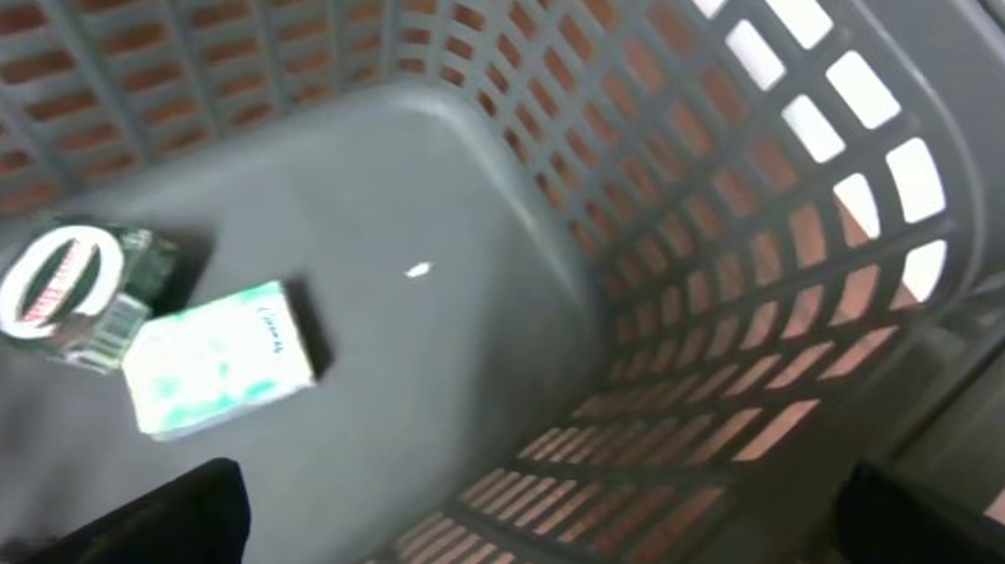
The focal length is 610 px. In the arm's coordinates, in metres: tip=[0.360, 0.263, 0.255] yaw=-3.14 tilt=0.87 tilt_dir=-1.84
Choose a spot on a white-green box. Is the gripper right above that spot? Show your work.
White-green box: at (223, 359)
Going straight down, the gripper lands at: (397, 510)
Offset right in the image ~ -0.084 m
Offset up in the image ~ 0.061 m
Image right, in the arm's axes = (cos(yaw), sin(yaw)) = (cos(-3.14), sin(-3.14)) = (-1.000, -0.002)
Image up, in the arm's axes = (-sin(yaw), cos(yaw)) = (0.002, -1.000)
Move = offset right * image right + offset up * image up = -0.084 * (-1.000, -0.002) + 0.061 * (0.002, -1.000) = (0.084, -0.061) m
New position = tip + move = (0.360, 0.263) + (0.084, -0.061) = (0.444, 0.202) m
Distance to move = sqrt(0.084**2 + (-0.061)**2) = 0.104 m
Lined up (within 0.02 m)? 0.104 >= 0.02, so no
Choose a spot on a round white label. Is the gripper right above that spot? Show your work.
Round white label: at (66, 290)
Going straight down, the gripper lands at: (397, 510)
Offset right in the image ~ -0.147 m
Offset up in the image ~ 0.083 m
Image right, in the arm's axes = (cos(yaw), sin(yaw)) = (cos(-3.14), sin(-3.14)) = (-1.000, -0.002)
Image up, in the arm's axes = (-sin(yaw), cos(yaw)) = (0.002, -1.000)
Move = offset right * image right + offset up * image up = -0.147 * (-1.000, -0.002) + 0.083 * (0.002, -1.000) = (0.147, -0.083) m
New position = tip + move = (0.360, 0.263) + (0.147, -0.083) = (0.507, 0.180) m
Distance to move = sqrt(0.147**2 + (-0.083)**2) = 0.169 m
Lined up (within 0.02 m)? 0.169 >= 0.02, so no
